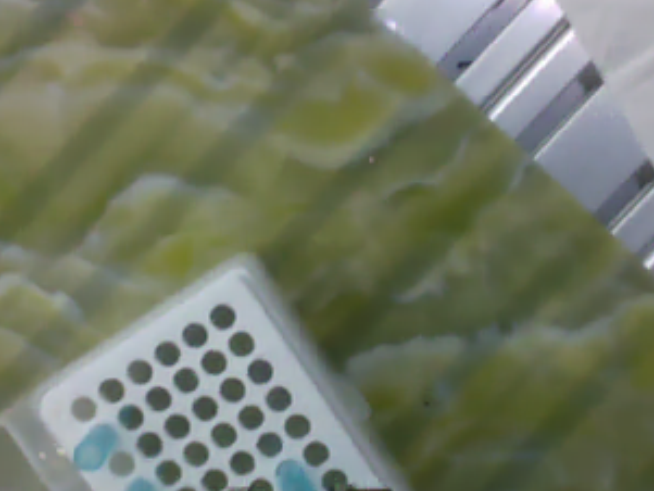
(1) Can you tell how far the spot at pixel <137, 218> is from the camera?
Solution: 35.7 centimeters
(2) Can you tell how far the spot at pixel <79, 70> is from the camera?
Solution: 35.2 centimeters
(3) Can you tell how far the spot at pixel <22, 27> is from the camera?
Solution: 35.1 centimeters
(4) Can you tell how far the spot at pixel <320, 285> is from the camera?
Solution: 36.0 centimeters
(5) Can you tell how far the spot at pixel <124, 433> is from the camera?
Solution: 30.5 centimeters
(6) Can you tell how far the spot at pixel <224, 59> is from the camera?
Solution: 35.3 centimeters
